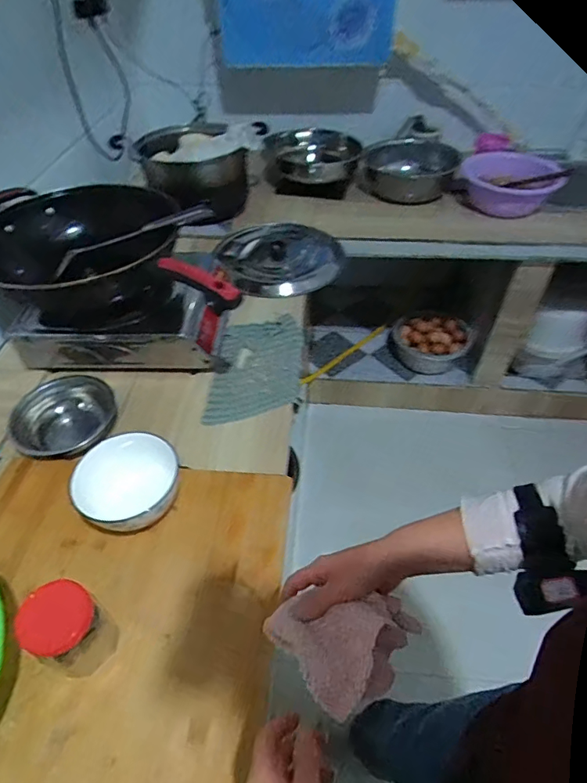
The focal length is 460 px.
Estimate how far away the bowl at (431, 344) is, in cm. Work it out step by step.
Endpoints: (388, 343), (472, 343)
Physical span ~ 29.6 cm
Span in pixels = 472 - 388 = 84 px
Distance = focal length * physical span / span in pixels = 460 * 29.6 / 84 = 162.1 cm
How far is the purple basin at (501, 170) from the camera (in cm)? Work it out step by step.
Endpoints: (456, 177), (568, 177)
Physical span ~ 31.9 cm
Span in pixels = 568 - 456 = 112 px
Distance = focal length * physical span / span in pixels = 460 * 31.9 / 112 = 131.0 cm
